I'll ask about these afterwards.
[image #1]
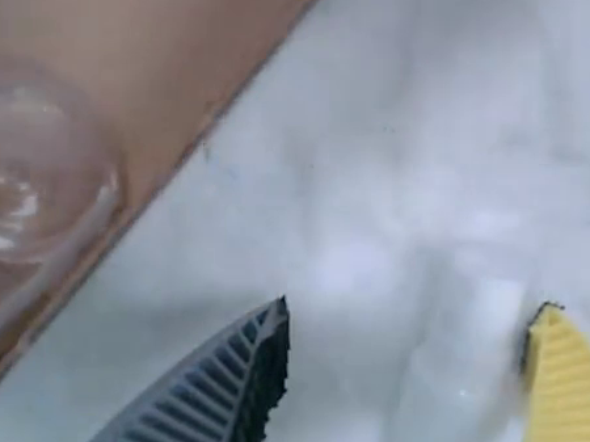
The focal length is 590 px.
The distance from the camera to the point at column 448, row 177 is 4.7 inches.
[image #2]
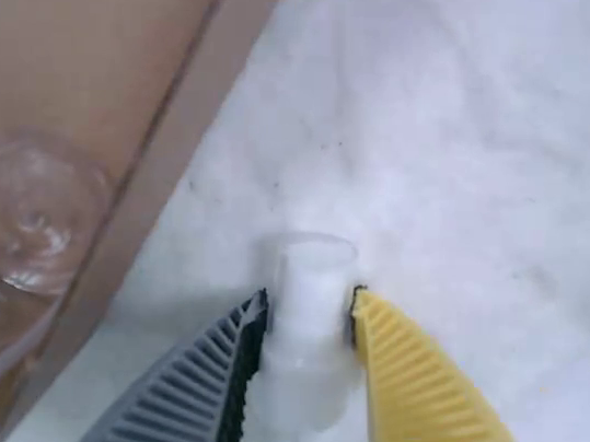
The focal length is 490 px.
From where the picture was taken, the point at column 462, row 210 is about 4.6 inches away.
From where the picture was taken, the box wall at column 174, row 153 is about 4.7 inches away.
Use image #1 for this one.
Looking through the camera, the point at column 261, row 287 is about 5.3 inches away.
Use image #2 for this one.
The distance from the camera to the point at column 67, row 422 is 6.1 inches.
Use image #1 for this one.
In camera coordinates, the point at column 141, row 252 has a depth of 5.3 inches.
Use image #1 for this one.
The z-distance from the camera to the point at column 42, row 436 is 6.0 inches.
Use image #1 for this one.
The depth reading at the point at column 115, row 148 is 4.8 inches.
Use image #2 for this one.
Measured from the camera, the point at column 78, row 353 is 5.7 inches away.
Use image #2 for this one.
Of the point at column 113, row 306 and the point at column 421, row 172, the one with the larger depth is the point at column 113, row 306.
